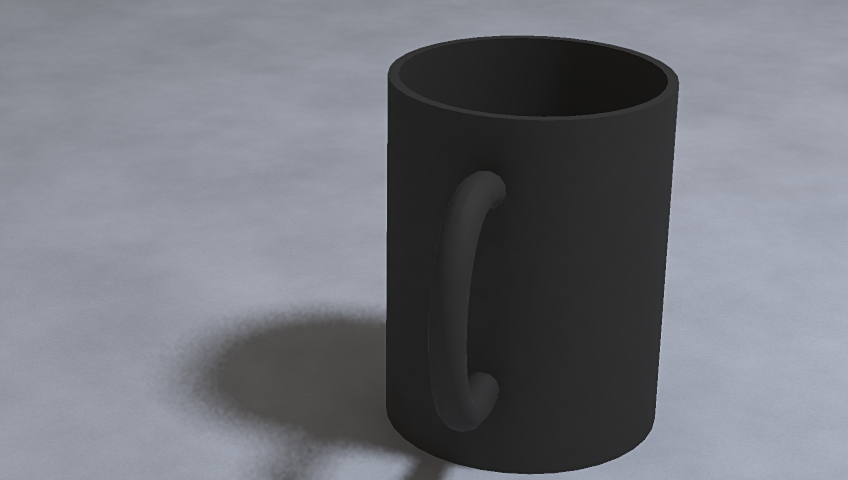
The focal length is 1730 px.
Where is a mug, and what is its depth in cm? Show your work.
Pixel: (535, 249)
Edge pixels: (387, 249), (666, 259)
Span in the image = sqrt((666 - 387)^2 + (259 - 249)^2) = 279 px
Real span ≈ 7.9 cm
Distance = focal length * real span / span in the image = 1730 * 7.9 / 279 = 49.0 cm
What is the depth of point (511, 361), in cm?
47.2
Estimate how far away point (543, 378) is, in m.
0.473
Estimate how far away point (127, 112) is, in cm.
78.0
